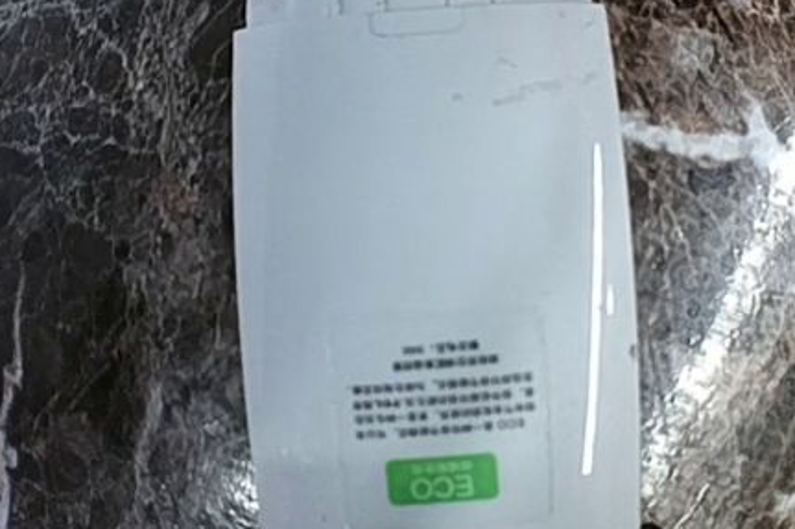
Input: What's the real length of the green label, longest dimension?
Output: 0.014m
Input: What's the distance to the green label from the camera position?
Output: 0.079m
